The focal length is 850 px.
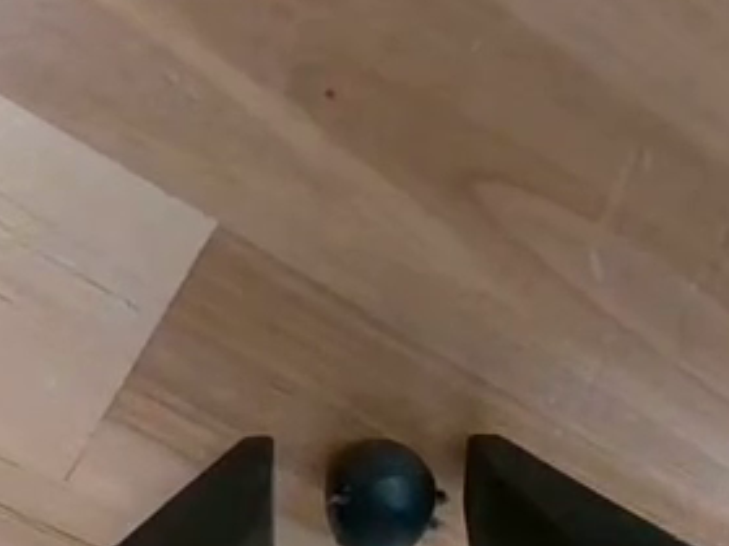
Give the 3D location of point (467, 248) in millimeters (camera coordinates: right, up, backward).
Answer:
(12, 3, -104)

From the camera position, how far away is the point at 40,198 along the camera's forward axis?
0.100 meters

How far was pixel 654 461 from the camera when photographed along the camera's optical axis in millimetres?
115

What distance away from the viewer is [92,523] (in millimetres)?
117

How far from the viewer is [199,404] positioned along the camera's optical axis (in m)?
0.110

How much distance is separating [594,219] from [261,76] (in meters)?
0.042

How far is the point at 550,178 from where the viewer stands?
0.330 feet

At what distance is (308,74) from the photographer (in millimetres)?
96

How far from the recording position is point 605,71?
96 millimetres

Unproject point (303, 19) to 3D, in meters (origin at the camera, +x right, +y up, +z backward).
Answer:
(-0.007, 0.028, -0.094)

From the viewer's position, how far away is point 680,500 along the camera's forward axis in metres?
0.117

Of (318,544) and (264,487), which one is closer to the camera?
(264,487)

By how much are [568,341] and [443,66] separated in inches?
1.49

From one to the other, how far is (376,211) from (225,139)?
2.0cm

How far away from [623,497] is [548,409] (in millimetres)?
18

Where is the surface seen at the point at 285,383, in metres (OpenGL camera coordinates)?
(-0.011, -0.015, -0.110)

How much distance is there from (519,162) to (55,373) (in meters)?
0.064

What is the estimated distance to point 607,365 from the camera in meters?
0.110

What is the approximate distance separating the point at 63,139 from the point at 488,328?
56 millimetres
